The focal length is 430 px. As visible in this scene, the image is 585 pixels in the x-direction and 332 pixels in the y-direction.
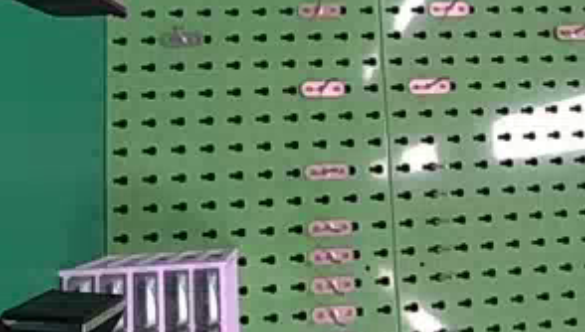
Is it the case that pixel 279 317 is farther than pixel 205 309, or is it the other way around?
pixel 279 317

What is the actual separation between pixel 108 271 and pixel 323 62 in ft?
1.61

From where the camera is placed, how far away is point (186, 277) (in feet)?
2.00

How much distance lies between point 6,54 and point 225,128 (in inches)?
13.65

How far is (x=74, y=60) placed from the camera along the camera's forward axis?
671 mm

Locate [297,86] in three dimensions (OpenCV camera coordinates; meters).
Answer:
(0.011, -0.146, 0.785)

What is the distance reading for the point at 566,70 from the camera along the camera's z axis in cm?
79.4

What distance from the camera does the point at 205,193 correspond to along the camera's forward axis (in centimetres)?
77.1

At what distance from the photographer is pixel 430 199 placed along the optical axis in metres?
0.78

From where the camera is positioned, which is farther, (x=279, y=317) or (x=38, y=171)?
(x=279, y=317)

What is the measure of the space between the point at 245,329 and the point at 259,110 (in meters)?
0.38

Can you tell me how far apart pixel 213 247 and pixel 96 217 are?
0.20m

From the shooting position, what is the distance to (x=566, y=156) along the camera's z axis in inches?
30.88

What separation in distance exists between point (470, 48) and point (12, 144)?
749 mm

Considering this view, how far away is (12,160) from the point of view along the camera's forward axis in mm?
519

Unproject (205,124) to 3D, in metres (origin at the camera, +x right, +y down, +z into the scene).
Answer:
(-0.157, -0.077, 0.800)

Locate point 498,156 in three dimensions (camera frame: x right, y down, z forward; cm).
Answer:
(38.8, -1.9, 78.2)

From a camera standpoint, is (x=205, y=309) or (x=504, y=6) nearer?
(x=205, y=309)

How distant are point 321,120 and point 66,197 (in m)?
0.43

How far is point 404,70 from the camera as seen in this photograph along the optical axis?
0.79 m

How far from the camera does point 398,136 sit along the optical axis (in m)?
0.78
